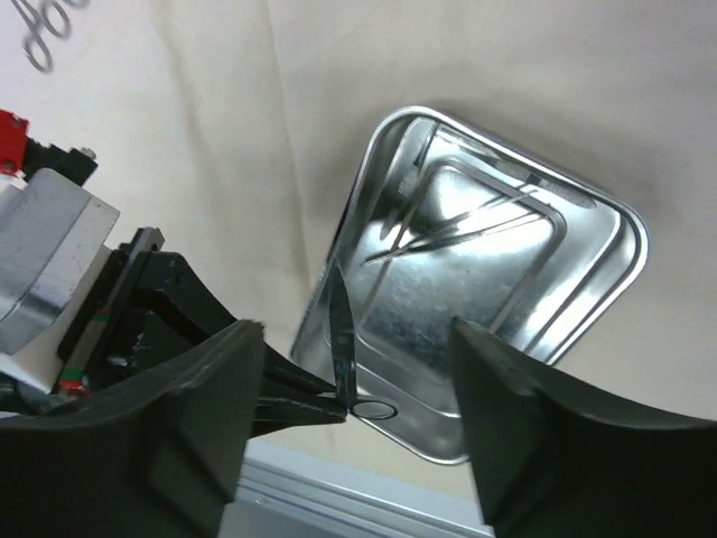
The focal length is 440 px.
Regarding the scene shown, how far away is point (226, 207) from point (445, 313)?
196 millimetres

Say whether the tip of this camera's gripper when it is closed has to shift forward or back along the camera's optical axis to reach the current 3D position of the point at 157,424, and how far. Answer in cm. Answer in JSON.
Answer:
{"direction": "back", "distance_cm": 7.8}

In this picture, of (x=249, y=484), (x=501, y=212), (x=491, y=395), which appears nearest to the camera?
(x=491, y=395)

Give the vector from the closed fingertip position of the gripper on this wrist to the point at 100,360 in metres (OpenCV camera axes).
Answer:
(-0.086, 0.014, 0.003)

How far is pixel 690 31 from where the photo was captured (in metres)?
0.206

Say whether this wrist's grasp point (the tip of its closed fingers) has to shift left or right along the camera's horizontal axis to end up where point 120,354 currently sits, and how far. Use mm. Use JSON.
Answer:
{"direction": "left", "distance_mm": 80}

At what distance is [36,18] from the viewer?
35.7 centimetres

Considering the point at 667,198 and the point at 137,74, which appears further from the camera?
the point at 137,74

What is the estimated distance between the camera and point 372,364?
0.382 m

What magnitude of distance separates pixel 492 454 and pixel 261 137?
28.0 centimetres

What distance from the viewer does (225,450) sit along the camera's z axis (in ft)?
0.351

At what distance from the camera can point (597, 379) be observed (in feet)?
0.997

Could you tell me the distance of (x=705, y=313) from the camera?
258mm

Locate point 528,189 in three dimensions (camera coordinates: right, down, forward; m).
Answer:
(0.105, -0.047, 0.268)

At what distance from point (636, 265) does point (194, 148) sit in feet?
1.037

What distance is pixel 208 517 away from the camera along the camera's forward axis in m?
0.095

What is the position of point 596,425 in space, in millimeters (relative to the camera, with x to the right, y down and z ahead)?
(33, 22, 60)

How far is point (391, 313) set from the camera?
350mm

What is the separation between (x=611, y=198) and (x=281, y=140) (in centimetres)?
21.4

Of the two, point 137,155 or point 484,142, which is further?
point 137,155

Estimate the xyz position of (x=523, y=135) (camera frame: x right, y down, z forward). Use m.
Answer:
(0.097, -0.077, 0.254)

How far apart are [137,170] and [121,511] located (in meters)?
0.381

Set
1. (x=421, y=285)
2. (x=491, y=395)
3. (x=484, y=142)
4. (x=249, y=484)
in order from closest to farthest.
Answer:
(x=491, y=395) → (x=484, y=142) → (x=421, y=285) → (x=249, y=484)

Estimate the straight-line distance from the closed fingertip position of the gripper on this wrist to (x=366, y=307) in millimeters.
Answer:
208

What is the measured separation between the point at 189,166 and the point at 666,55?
325mm

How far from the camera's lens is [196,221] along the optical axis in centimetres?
38.6

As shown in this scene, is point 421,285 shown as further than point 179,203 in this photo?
No
